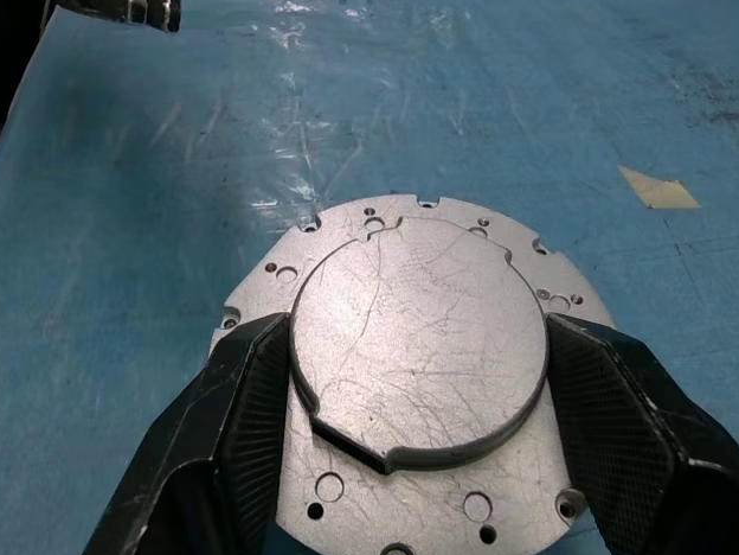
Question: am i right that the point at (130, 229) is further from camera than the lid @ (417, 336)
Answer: yes

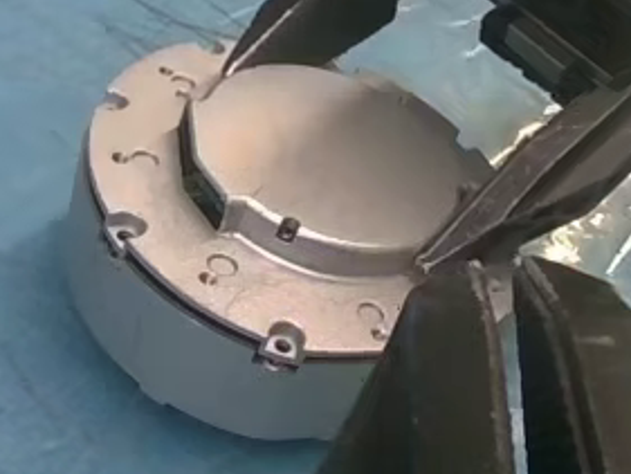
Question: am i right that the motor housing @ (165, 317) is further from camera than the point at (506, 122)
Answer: no

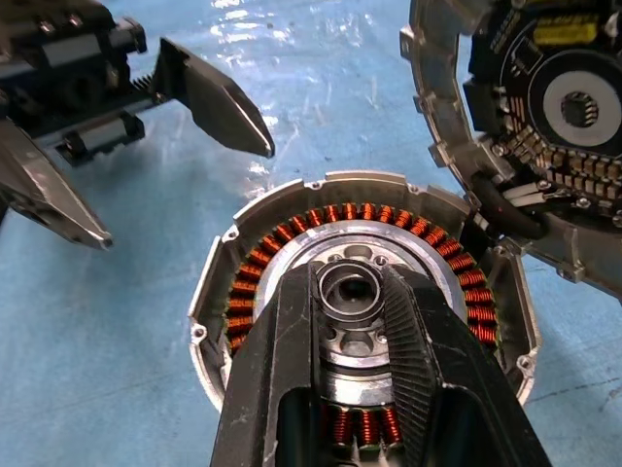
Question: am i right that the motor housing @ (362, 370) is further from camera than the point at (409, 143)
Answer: no

